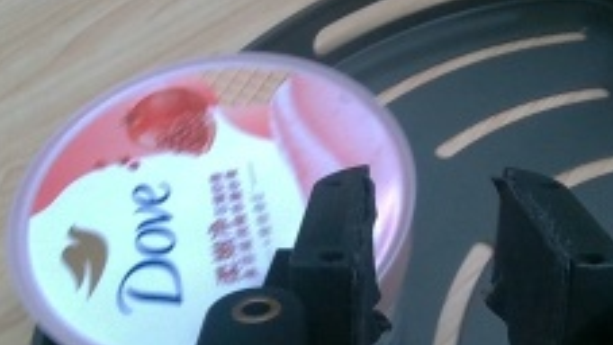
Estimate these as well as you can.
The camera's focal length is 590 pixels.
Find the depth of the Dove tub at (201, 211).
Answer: Approx. 0.14 metres
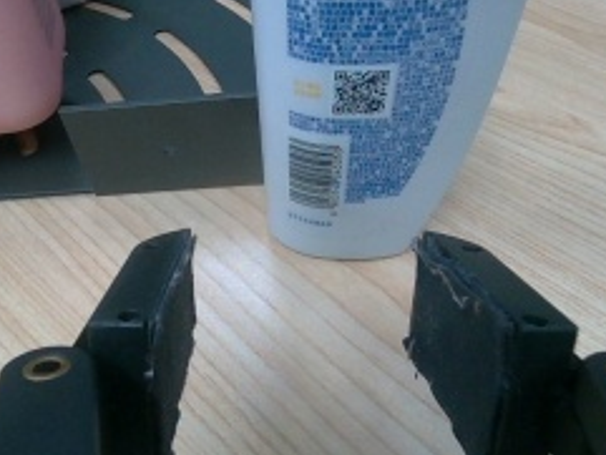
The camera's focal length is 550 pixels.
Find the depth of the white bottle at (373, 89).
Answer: Approx. 0.13 metres
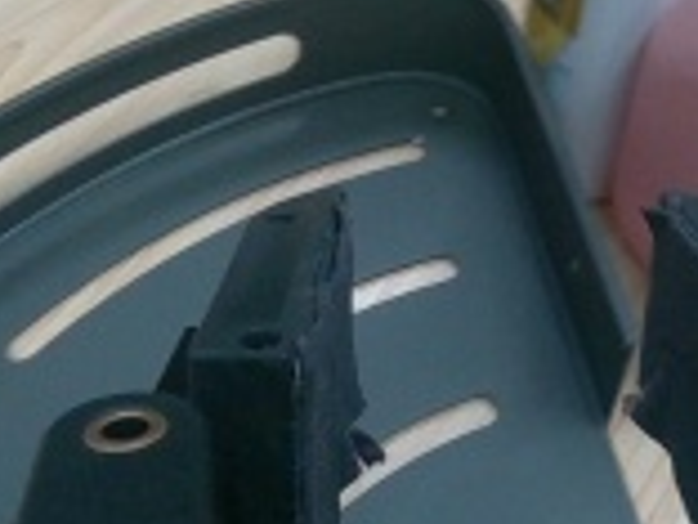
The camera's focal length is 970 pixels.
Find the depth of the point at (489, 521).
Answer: Approx. 0.20 metres
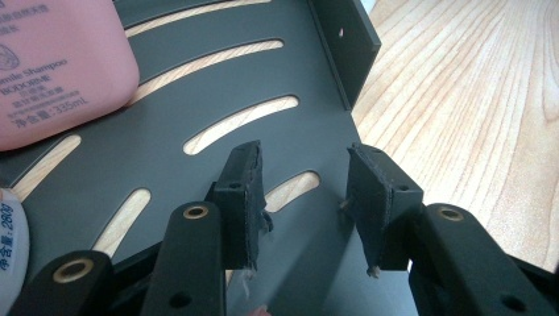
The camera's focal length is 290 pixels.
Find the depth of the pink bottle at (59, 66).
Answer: Approx. 0.09 metres
